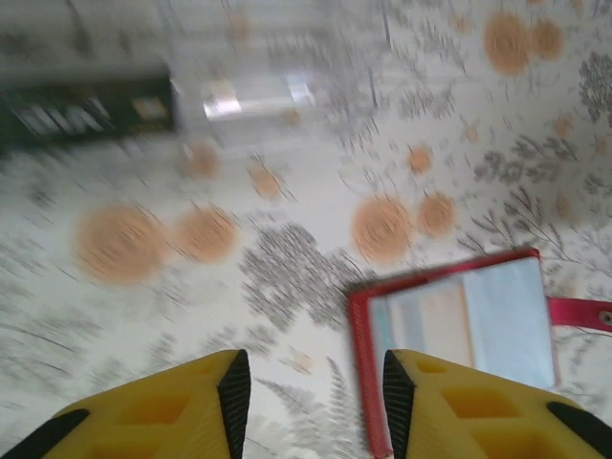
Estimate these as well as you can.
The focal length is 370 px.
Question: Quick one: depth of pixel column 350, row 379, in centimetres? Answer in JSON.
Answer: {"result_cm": 22.3}

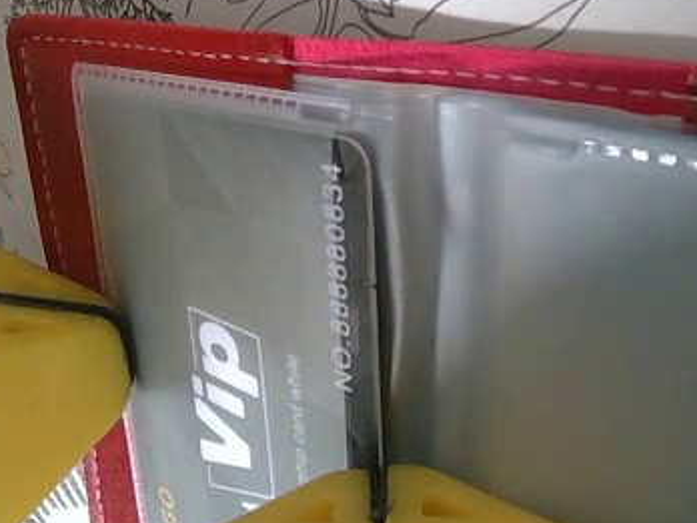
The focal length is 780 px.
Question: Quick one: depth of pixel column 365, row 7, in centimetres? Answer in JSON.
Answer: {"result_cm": 8.6}

